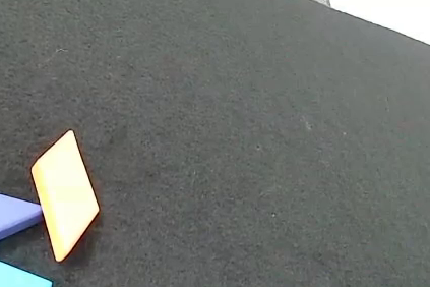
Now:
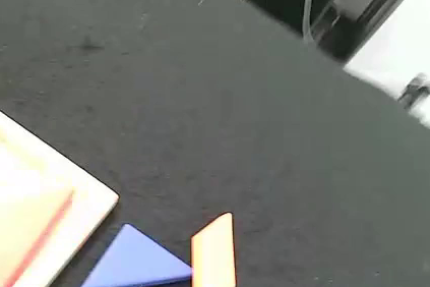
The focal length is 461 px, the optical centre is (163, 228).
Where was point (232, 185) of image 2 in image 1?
[68, 101]
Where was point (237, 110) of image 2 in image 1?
[52, 17]
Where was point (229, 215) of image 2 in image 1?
[70, 133]
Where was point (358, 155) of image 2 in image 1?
[207, 31]
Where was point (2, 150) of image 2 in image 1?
out of view
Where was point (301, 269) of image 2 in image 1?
[174, 168]
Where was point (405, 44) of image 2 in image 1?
out of view
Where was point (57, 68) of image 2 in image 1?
out of view
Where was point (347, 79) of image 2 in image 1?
out of view
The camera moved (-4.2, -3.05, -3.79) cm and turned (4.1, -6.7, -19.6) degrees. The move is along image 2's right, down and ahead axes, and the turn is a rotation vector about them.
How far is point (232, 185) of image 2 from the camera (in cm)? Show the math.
Same point in image 1: (68, 101)
Lens distortion: small
Without the rotation = (68, 101) rotated by (-4.1, 6.7, 19.6) degrees = (164, 122)
Shift in x = 164 - 232 = -68 px
Pixels from centre = 164 - 163 = 1 px
Depth = (focal length * move right - pixels from centre * move ahead) / shift = (461 * (-4.2) - 1 * (-3.79)) / (-68) = (-1936.2 - (-3.79)) / (-68) = -1932.41 / (-68) = 28.4 cm
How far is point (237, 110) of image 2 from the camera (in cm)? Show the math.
Same point in image 1: (52, 17)
Lens distortion: small
Without the rotation = (52, 17) rotated by (-4.1, 6.7, 19.6) degrees = (177, 43)
Shift in y = 43 - 110 = -67 px
Pixels from centre = 43 - 228 = -185 px
Depth = (focal length * move down - pixels from centre * move ahead) / shift = (461 * (-3.05) - (-185) * (-3.79)) / (-67) = (-1406.05 - 701.15) / (-67) = -2107.2 / (-67) = 31.5 cm
